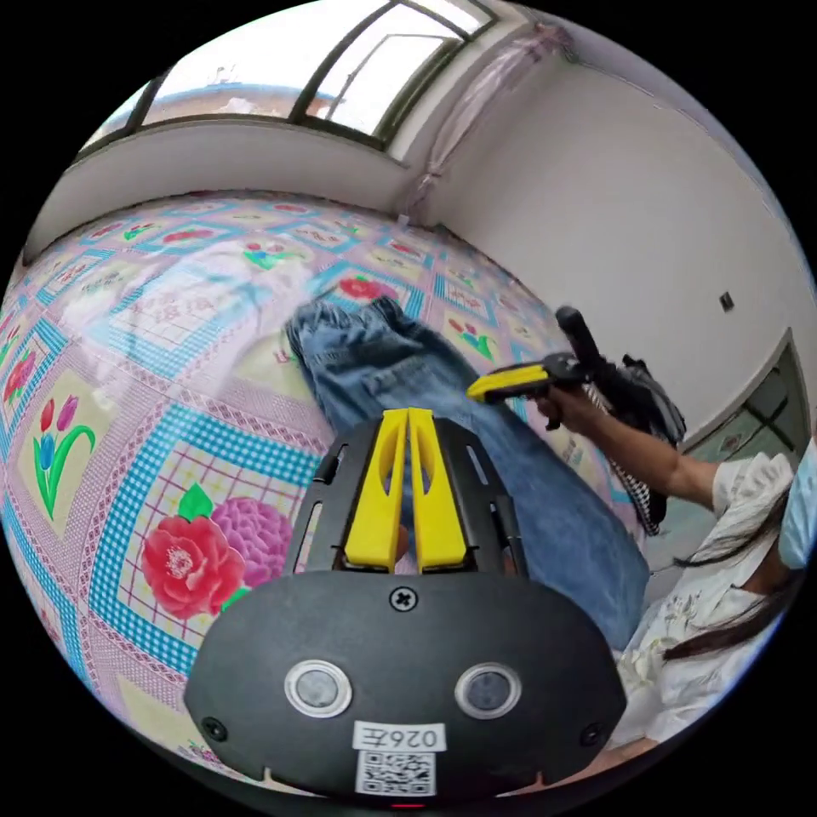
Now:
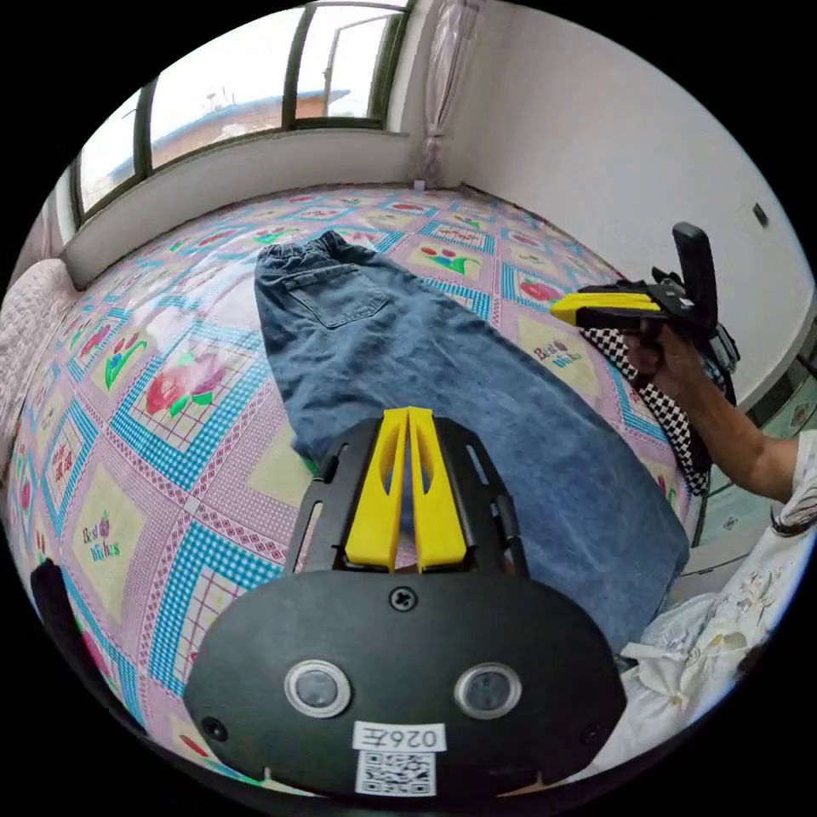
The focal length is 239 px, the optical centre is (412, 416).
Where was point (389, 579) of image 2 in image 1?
on the gripper
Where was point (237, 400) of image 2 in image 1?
hidden
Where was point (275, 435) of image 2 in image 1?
hidden
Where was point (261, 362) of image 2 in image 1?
hidden
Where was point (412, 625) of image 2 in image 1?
on the gripper
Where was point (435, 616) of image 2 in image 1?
on the gripper
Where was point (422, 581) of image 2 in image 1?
on the gripper
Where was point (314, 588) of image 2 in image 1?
on the gripper
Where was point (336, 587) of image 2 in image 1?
on the gripper
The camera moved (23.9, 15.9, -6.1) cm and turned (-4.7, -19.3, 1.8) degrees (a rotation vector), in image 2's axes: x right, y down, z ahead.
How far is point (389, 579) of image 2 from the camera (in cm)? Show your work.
In image 1: it moves with the camera, so can't triangulate
Estimated depth ~ 5.0 cm
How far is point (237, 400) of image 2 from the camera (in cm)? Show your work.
In image 1: hidden, so can't triangulate
Estimated depth ~ 26.1 cm
